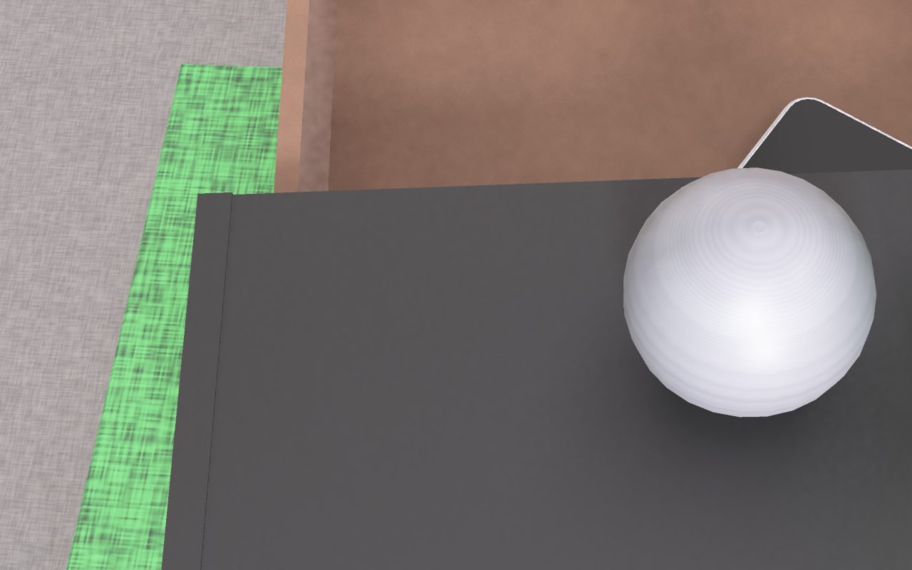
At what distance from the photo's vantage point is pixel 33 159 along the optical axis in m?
2.12

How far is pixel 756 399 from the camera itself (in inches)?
16.38

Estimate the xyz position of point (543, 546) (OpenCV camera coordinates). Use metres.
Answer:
(0.024, 0.071, 0.438)

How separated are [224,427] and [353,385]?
3.9 centimetres

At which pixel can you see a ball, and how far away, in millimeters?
(749,292), 402 millimeters

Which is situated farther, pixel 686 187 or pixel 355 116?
pixel 355 116

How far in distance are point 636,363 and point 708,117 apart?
0.17 m

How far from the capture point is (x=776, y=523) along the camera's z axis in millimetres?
437

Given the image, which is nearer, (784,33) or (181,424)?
(181,424)

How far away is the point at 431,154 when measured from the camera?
2.001 ft

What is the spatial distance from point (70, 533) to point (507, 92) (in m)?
1.36

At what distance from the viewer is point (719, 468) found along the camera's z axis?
446mm

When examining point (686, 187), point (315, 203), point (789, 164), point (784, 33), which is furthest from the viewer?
point (784, 33)

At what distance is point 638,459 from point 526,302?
5.9cm

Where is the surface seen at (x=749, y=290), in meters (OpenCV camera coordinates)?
(0.073, 0.001, 0.402)

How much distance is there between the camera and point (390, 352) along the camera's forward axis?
471mm

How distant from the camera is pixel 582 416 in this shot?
45.7 centimetres

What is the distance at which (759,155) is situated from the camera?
1.935 ft
